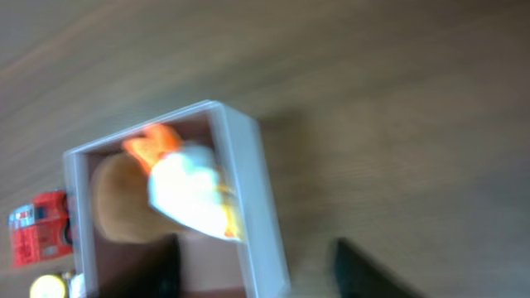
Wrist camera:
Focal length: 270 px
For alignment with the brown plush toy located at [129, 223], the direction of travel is left.
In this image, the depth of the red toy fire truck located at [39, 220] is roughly 35cm.
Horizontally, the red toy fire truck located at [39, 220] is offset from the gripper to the left.
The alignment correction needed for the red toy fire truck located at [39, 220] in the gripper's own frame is 30cm left and 16cm down.
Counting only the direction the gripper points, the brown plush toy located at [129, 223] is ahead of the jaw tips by 15cm.
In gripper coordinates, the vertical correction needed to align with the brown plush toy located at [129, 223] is 11cm down.
